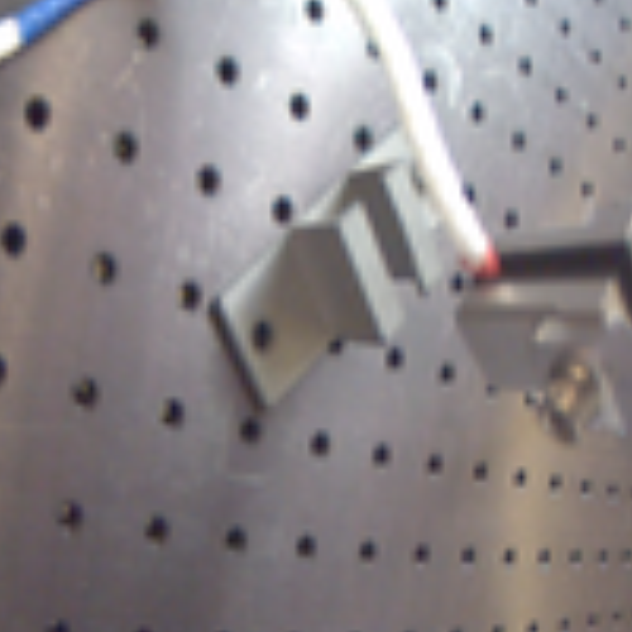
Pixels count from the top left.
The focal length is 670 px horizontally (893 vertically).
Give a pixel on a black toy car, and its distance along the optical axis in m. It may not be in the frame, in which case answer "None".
None

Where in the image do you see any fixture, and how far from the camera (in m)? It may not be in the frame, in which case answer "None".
(331, 287), 0.19 meters

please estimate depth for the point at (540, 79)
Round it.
About 0.26 meters.

